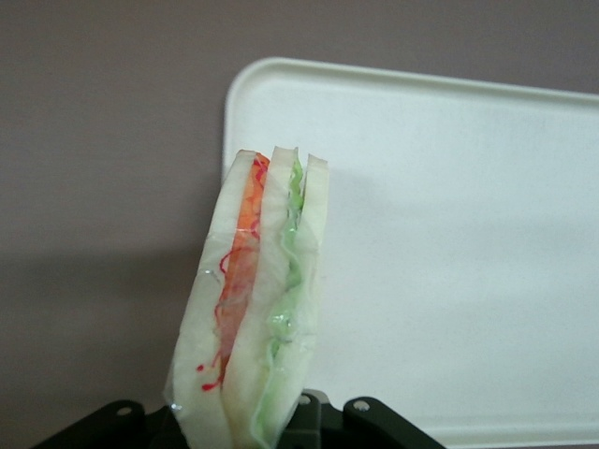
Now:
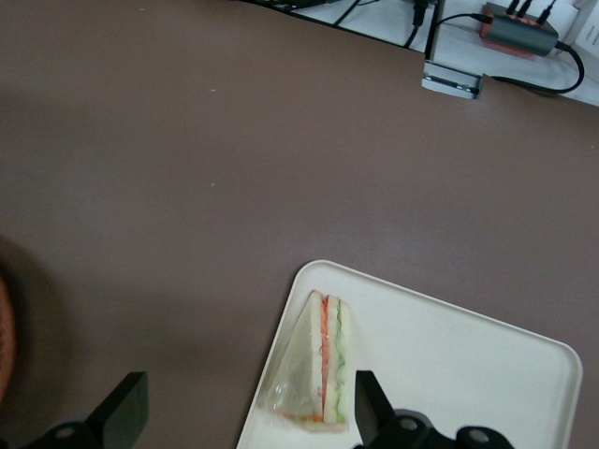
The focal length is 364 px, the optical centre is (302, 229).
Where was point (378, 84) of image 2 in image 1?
out of view
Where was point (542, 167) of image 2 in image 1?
out of view
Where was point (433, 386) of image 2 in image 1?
[499, 228]
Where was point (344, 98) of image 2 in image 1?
out of view
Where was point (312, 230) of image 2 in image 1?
[236, 10]
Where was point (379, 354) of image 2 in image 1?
[405, 200]
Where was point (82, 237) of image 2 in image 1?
out of view
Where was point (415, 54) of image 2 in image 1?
out of view
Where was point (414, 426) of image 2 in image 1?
on the gripper
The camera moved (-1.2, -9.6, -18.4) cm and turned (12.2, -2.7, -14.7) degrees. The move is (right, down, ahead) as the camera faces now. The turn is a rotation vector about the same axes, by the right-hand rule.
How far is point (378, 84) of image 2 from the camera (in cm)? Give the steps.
Same point in image 1: out of view, so can't triangulate
Estimated depth ~ 48.0 cm
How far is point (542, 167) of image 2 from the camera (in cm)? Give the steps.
Same point in image 1: out of view, so can't triangulate
Estimated depth ~ 48.3 cm
